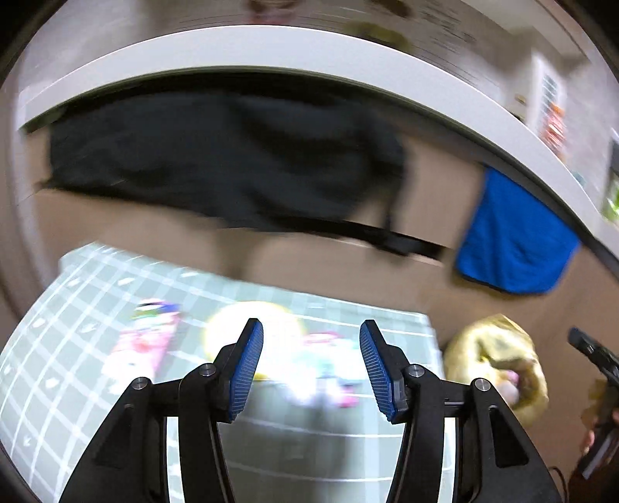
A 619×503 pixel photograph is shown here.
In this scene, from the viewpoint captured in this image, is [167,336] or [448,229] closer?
[167,336]

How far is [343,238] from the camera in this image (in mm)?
304

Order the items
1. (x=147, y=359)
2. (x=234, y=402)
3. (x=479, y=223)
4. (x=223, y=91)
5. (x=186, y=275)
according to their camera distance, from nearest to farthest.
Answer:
(x=234, y=402) < (x=147, y=359) < (x=223, y=91) < (x=479, y=223) < (x=186, y=275)

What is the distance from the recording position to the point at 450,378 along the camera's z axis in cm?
28.8

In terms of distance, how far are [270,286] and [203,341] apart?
5.19 inches

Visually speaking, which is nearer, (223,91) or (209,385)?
(209,385)

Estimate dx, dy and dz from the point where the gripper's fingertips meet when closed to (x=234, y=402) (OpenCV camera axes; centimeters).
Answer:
(-2.5, 1.2, -6.5)

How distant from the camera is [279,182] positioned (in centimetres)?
25.6

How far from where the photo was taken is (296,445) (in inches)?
6.60

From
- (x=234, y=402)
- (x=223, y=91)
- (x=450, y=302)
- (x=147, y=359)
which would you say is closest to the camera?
(x=234, y=402)

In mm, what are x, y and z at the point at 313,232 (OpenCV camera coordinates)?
(5, -37, 301)

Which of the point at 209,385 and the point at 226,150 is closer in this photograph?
the point at 209,385

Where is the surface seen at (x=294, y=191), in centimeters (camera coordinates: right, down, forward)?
(-1.8, -7.9, 26.0)

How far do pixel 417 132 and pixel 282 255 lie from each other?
9.09 inches

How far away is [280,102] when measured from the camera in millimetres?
207

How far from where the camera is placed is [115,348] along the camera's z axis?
0.188m

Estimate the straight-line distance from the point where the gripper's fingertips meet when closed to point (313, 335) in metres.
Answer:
0.163

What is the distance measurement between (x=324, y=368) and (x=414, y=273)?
184mm

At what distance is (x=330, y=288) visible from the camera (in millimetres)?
340

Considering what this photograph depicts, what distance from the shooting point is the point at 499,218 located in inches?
9.87

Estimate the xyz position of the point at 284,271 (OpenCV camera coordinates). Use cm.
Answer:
(-3.6, 1.4, 32.9)

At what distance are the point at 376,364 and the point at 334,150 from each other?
0.213m

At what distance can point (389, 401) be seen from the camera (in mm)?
66

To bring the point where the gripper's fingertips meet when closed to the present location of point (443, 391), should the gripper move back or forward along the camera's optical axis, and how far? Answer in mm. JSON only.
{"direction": "back", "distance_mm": 71}

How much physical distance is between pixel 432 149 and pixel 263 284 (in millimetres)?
291

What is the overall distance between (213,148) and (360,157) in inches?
6.21

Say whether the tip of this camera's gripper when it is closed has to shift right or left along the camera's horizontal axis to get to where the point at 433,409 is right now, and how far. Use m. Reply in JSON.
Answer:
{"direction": "right", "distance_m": 0.037}
